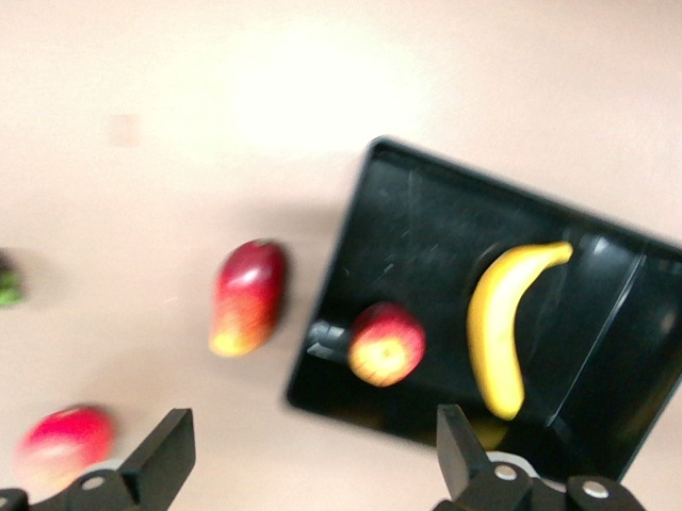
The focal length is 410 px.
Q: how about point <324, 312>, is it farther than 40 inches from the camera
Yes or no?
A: No.
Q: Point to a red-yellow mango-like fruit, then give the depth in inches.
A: <248, 297>, 14.7 inches
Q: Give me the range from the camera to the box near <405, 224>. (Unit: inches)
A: Somewhere near 16.1 inches.
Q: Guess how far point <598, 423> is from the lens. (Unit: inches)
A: Roughly 16.1 inches from the viewpoint.
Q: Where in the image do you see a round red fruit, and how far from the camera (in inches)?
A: <59, 447>, 16.2 inches
